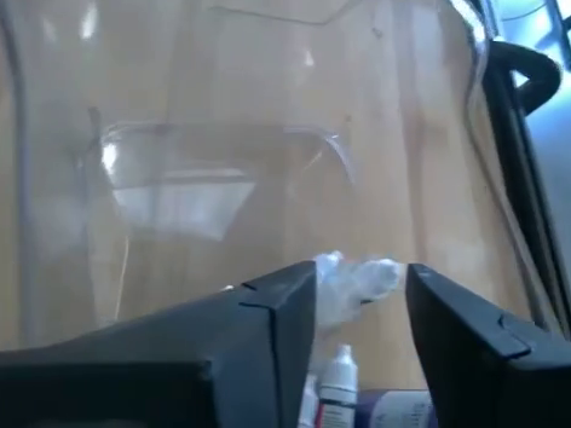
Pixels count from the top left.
Along where the gripper points, the separation between its tips and the white cap located at (339, 377) is 0.037 m.
For the fingers to line up with the white cap located at (339, 377), the hand should shift 0.006 m left.
